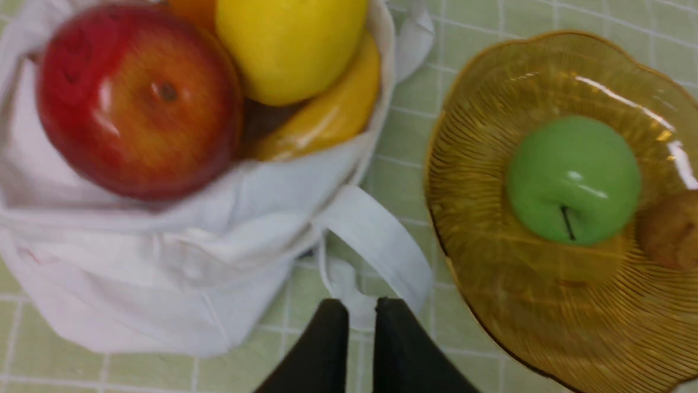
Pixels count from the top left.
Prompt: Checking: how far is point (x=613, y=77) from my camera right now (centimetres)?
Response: It's roughly 41.5 cm from the lens.

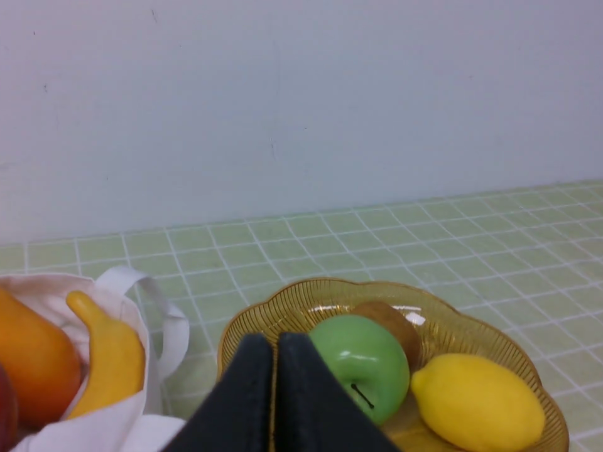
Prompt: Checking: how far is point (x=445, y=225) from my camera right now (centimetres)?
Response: It's roughly 74.8 cm from the lens.

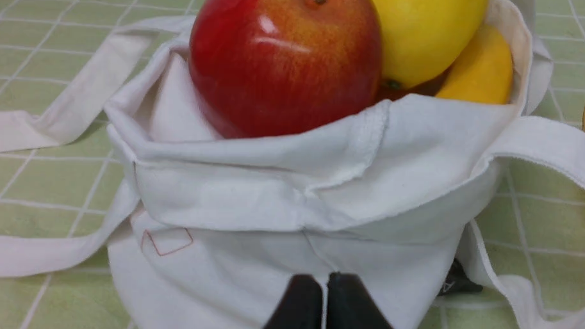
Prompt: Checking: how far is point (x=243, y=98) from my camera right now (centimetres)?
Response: It's roughly 21.2 cm from the lens.

